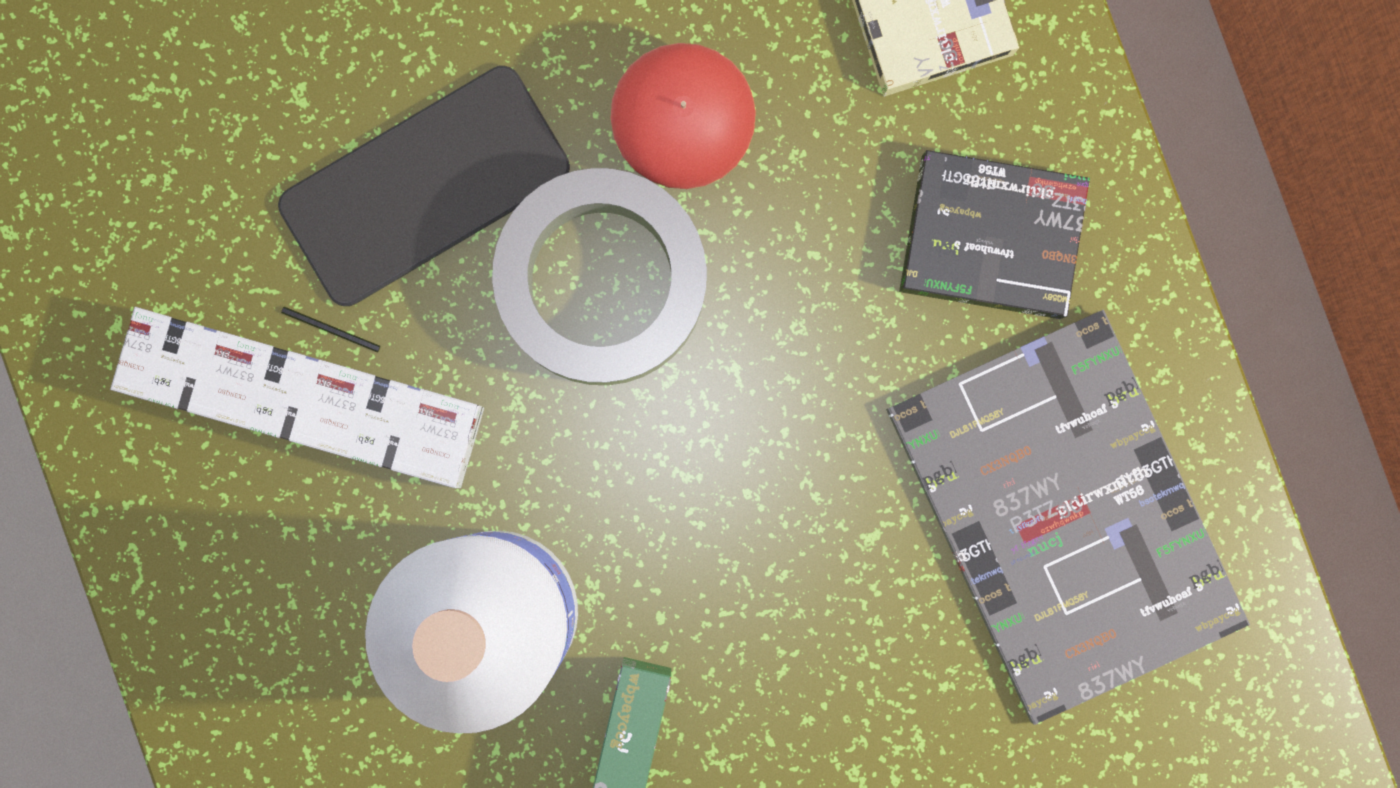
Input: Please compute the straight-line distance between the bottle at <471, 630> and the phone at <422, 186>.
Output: About 0.38 m.
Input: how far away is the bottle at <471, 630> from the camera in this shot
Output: Around 1.11 m.
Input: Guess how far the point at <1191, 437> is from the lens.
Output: About 1.42 m from the camera.
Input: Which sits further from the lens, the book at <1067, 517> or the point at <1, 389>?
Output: The point at <1, 389> is more distant.
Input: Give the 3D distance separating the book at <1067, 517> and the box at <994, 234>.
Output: They're about 0.16 m apart.
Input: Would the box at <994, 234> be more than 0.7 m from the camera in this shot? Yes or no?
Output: Yes.
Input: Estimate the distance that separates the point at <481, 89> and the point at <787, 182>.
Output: 0.17 m
